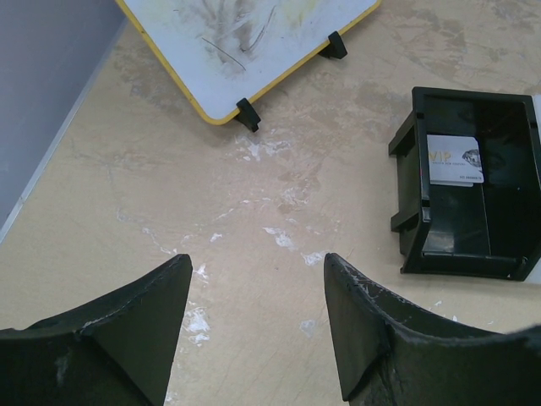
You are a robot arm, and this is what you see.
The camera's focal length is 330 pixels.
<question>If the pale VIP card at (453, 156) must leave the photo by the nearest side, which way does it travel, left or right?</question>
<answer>right</answer>
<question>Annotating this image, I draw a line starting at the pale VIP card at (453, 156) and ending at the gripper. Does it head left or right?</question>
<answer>left</answer>
